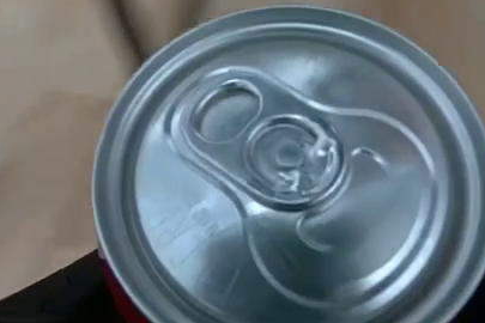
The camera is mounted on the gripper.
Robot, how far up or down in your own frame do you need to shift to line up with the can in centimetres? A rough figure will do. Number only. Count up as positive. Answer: 3
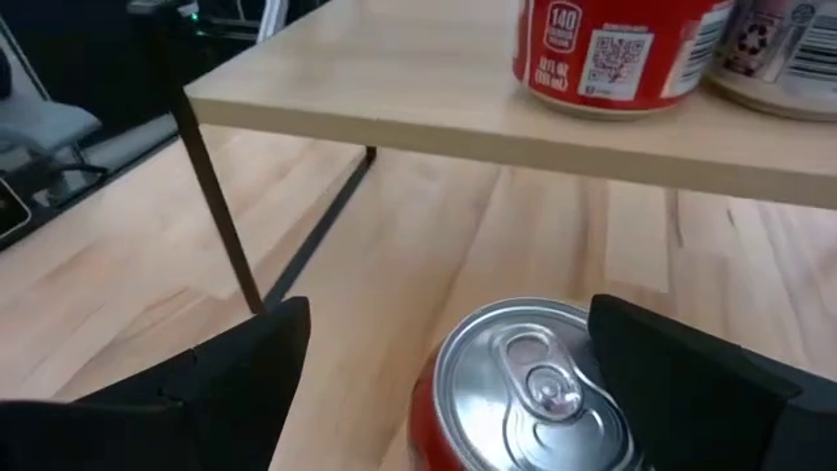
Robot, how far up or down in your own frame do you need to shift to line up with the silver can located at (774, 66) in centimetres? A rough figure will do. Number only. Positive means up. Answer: 6
